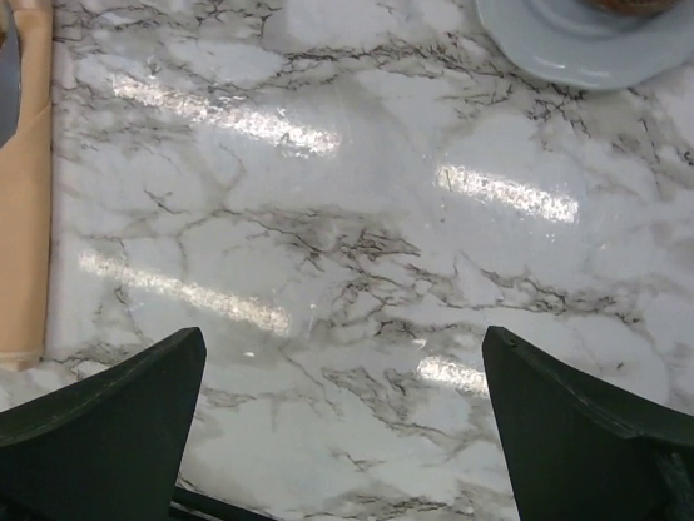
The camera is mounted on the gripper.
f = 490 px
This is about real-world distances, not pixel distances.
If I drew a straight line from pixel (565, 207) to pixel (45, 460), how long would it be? Roughly 289 mm.
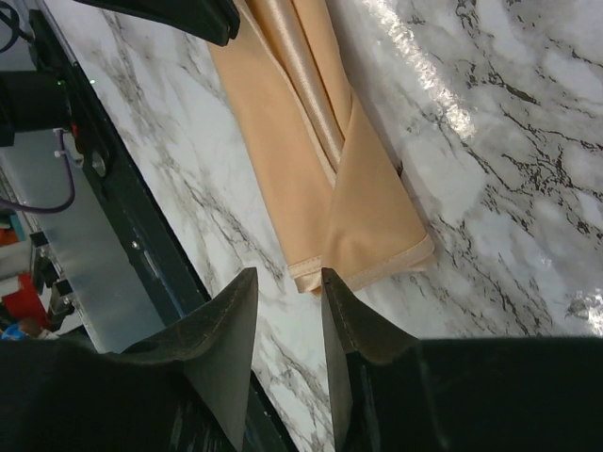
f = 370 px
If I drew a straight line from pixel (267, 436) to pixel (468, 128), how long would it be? Roughly 351 mm.
